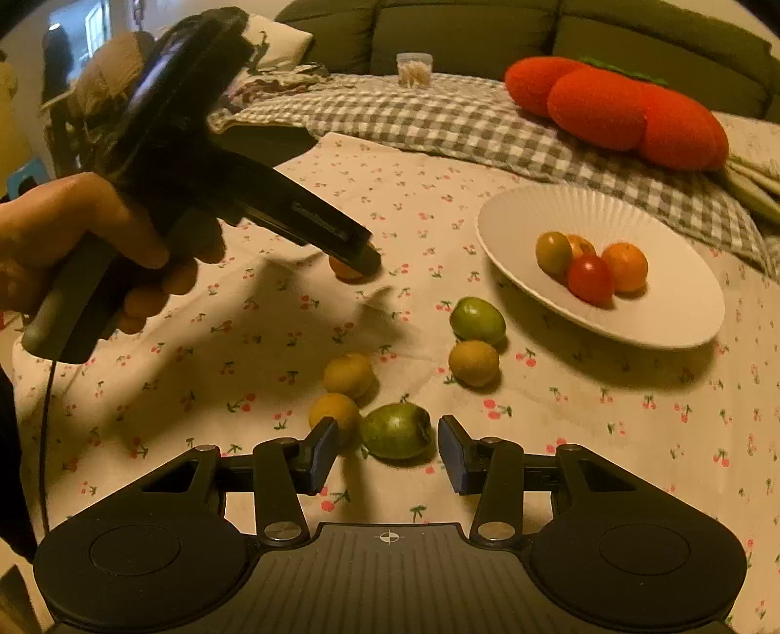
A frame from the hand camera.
Q1. Measured from the camera's view, what's the offset of the white ribbed plate near (681, 311) from the green fruit near (396, 432) in left/right, up/down and forward/back?
a) right by 216 millimeters, up by 63 millimeters and forward by 47 millimeters
b) right by 216 millimeters, down by 63 millimeters and forward by 47 millimeters
c) left by 216 millimeters, up by 63 millimeters and forward by 47 millimeters
d) left by 216 millimeters, down by 63 millimeters and forward by 47 millimeters
A1. a

Q2. Is the yellow fruit near (472, 360) narrower than a width of 58 millimeters?
a) Yes
b) No
A2. a

Q3. Using the wrist camera's axes, express the position of the yellow fruit near (472, 360) relative to the white ribbed plate near (681, 311) as left/right, up/down and forward/back distances.
a) right by 174 millimeters, down by 32 millimeters and back by 16 millimeters
b) left by 174 millimeters, up by 32 millimeters and back by 16 millimeters
c) right by 174 millimeters, up by 32 millimeters and back by 16 millimeters
d) left by 174 millimeters, down by 32 millimeters and back by 16 millimeters
A3. d

Q4. Is the green fruit near (396, 432) narrow enough to fit in the gripper, which opens to 70 millimeters?
a) Yes
b) No
A4. a

